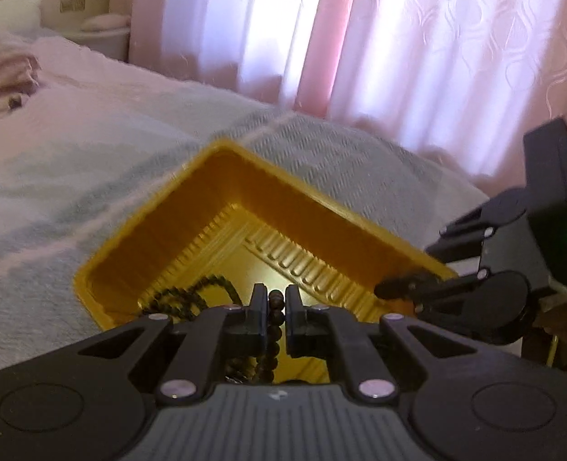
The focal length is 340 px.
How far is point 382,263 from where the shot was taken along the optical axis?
0.912 feet

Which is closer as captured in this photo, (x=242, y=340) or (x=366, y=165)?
(x=242, y=340)

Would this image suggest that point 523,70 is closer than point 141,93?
No

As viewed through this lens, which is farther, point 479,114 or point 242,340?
point 479,114

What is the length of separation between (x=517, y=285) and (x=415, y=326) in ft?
0.41

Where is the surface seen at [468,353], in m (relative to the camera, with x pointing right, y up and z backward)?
(0.046, -0.031, -0.072)

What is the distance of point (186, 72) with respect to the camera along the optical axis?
1.47 meters

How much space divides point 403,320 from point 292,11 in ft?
4.21

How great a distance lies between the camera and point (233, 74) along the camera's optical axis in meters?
1.36

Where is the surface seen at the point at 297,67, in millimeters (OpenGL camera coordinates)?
(54, 601, -1153)

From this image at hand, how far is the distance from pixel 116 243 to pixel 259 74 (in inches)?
47.35

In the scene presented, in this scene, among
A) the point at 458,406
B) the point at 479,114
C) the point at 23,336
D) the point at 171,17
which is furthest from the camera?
the point at 171,17

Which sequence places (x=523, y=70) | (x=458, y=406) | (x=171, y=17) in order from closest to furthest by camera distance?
(x=458, y=406) < (x=523, y=70) < (x=171, y=17)

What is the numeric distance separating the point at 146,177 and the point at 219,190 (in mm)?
159

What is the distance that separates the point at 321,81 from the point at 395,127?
310 mm

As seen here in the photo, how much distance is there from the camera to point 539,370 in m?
0.06

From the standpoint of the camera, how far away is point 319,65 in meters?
1.09

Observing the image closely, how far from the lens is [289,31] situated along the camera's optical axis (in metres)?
1.12

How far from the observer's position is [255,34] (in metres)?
1.20

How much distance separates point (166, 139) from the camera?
20.51 inches

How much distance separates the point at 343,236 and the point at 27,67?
80.0 centimetres

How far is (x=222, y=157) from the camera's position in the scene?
1.067 feet

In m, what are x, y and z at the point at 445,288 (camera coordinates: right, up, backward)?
(0.110, -0.040, -0.209)
